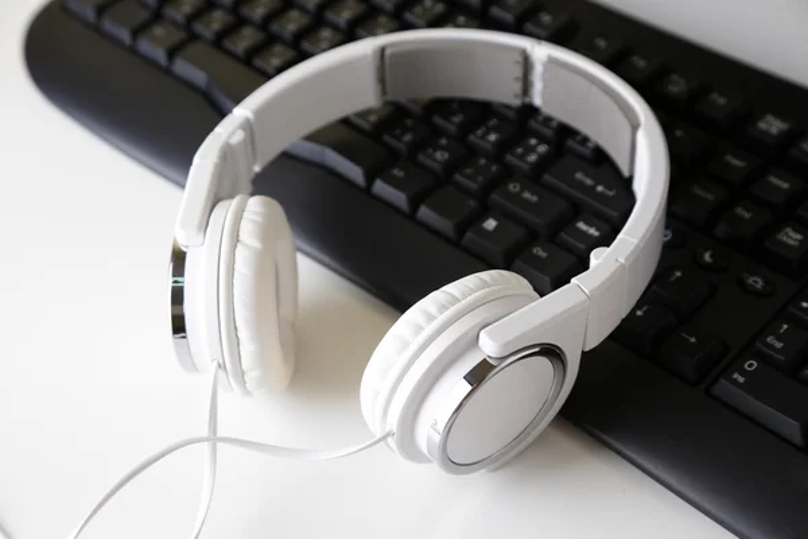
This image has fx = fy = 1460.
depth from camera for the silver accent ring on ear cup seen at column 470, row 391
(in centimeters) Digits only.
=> 44.6
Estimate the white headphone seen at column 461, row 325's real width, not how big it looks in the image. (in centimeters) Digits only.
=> 15.9
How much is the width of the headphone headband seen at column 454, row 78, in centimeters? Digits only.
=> 16.7
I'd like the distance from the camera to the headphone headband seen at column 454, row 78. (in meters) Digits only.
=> 0.584
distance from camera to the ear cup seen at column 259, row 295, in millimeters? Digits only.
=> 478
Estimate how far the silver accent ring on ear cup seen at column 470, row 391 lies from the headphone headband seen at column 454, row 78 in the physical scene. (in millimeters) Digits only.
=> 179
